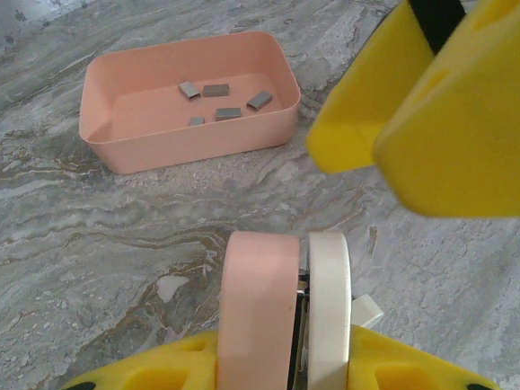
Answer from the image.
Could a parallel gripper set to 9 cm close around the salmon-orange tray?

no

